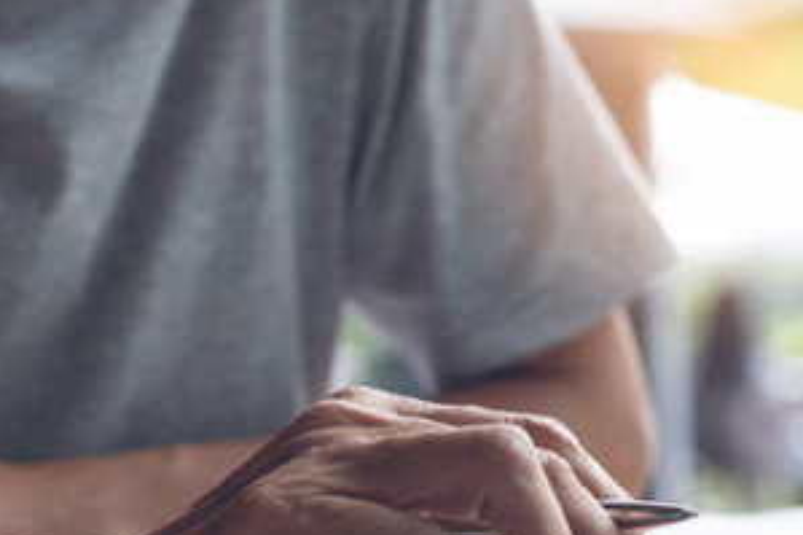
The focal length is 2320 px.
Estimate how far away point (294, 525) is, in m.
0.710
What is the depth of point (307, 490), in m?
0.720
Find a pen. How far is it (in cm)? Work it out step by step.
Pixel: (616, 512)
Opposite edges: (444, 528), (699, 514)
Apparent size = √((699 - 444)² + (528 - 514)²) = 255 px
Actual size ≈ 8.2 cm
Distance from the camera = focal length · actual size / apparent size = 2320 · 8.2 / 255 = 74.6 cm
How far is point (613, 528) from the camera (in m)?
0.737
